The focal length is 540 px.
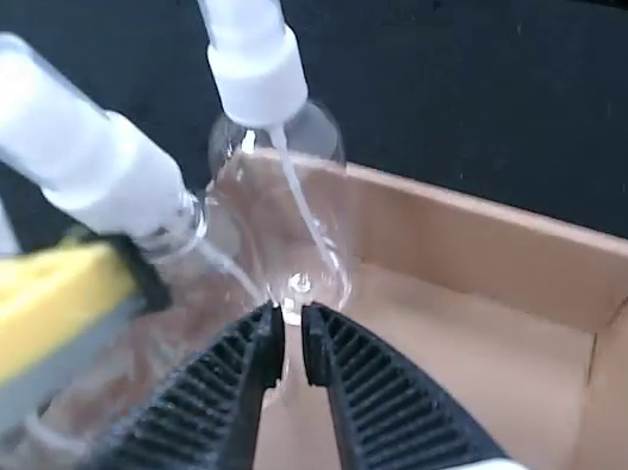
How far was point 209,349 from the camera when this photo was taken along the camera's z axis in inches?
4.35

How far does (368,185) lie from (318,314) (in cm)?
8.2

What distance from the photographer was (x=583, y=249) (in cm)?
17.5

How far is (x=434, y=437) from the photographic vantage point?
87mm

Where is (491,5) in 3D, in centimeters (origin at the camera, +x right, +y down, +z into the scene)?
(11.6, -15.0, 35.4)

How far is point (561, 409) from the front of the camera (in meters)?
0.192

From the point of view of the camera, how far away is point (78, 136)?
9.9 centimetres

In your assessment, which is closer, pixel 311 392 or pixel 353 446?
pixel 353 446

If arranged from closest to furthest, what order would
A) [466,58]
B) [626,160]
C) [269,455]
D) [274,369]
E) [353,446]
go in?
1. [353,446]
2. [274,369]
3. [269,455]
4. [626,160]
5. [466,58]

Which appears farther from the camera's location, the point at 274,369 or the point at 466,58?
the point at 466,58

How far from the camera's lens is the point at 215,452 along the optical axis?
0.085m

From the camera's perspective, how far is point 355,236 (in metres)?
0.224

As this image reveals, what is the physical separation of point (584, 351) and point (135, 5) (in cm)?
36.5

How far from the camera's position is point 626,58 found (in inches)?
12.13

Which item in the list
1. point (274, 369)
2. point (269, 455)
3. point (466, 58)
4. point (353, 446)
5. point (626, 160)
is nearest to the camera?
point (353, 446)

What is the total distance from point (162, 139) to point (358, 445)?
25.3 centimetres

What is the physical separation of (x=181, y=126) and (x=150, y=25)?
0.363ft

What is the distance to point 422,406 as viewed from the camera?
94 millimetres

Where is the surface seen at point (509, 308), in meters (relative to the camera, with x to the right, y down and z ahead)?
(0.079, 0.030, 0.216)

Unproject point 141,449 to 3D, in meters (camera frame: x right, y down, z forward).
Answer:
(-0.027, 0.034, 0.086)

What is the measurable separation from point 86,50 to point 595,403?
355 mm

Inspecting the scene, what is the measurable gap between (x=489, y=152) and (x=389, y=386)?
0.674ft

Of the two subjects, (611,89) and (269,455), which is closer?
(269,455)
